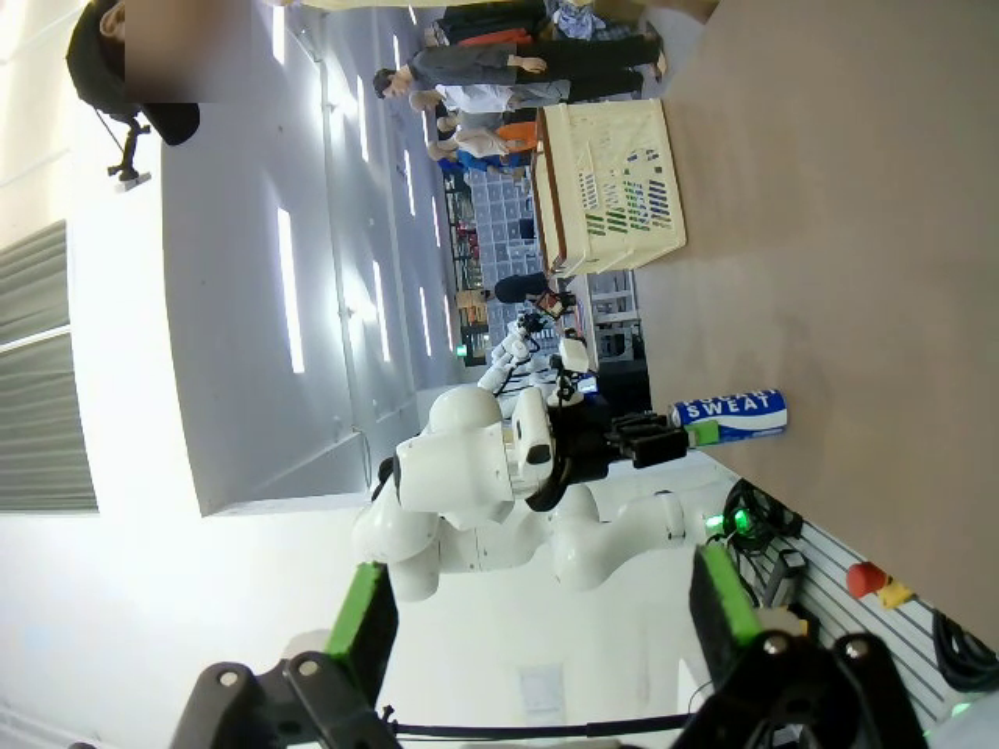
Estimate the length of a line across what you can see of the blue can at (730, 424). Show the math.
True span ≈ 4.8 cm
Endpoints: (727, 396), (733, 441)
Span in pixels = √((733 − 727)² + (441 − 396)²) = 45 px
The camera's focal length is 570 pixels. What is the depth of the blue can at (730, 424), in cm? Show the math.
Distance from the camera = focal length × true span / span in pixels = 570 × 4.8 / 45 = 60.8 cm
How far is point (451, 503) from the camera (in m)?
0.59
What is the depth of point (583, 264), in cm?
89.3
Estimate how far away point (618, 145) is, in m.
0.80
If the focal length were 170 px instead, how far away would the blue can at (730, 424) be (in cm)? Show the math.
Distance from the camera = focal length × true span / span in pixels = 170 × 4.8 / 45 = 18.1 cm
